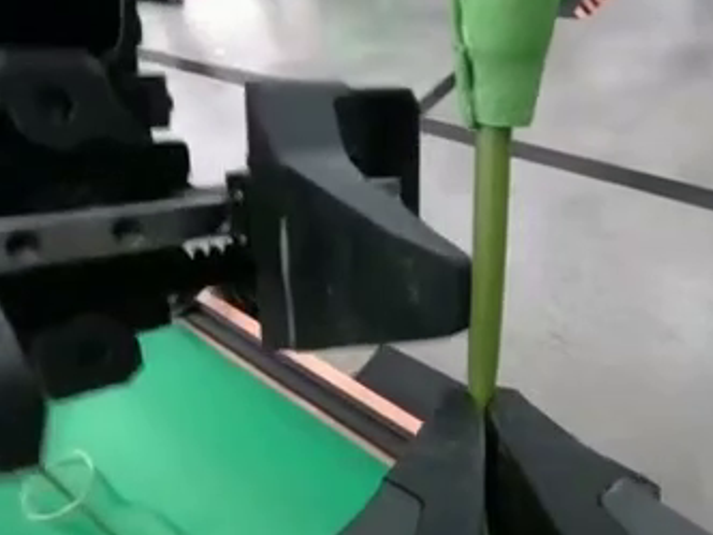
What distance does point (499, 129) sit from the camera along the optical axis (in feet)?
0.30

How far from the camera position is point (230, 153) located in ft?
8.91

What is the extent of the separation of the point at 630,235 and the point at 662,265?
0.449 ft

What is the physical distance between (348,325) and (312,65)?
302.5cm

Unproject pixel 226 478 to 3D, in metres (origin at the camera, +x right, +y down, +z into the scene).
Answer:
(-0.107, 0.175, 0.573)

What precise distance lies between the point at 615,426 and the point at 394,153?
1.37 metres

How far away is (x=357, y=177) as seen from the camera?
145mm

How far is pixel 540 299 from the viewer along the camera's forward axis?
1.72 m

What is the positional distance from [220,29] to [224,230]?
3706 mm

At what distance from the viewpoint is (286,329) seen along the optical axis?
0.16 m

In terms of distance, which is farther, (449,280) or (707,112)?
(707,112)

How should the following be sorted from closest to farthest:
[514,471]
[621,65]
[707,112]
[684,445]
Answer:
[514,471] → [684,445] → [707,112] → [621,65]

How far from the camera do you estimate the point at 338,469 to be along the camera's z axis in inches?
21.47

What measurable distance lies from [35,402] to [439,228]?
1965mm

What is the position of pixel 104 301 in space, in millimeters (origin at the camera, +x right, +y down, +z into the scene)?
(-57, 8, 160)

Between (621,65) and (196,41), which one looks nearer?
(621,65)

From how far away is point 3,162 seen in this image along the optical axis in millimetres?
152

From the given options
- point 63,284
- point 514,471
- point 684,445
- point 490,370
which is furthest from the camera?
point 684,445

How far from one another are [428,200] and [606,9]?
118.3cm

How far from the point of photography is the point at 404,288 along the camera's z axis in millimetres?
118

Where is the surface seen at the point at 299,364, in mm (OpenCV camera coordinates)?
(-50, 87, 622)

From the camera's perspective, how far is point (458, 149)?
228.7 centimetres

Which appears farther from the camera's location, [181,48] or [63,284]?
[181,48]
